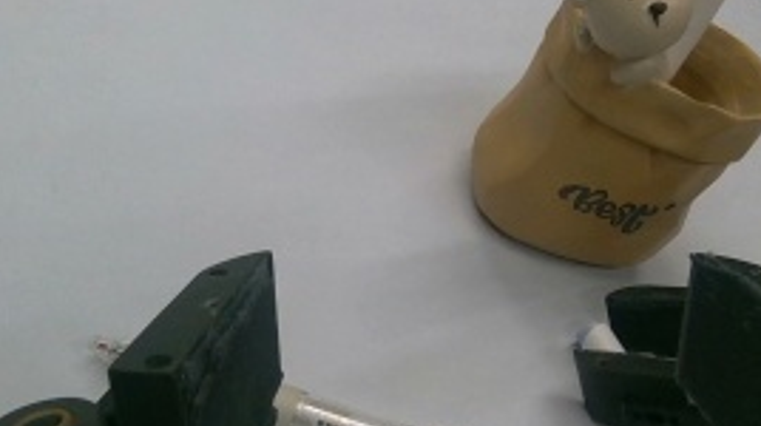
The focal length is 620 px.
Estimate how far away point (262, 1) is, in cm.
28.5
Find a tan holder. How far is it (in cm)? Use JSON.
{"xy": [600, 154], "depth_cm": 19.7}
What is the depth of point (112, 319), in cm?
16.7
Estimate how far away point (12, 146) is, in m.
0.192
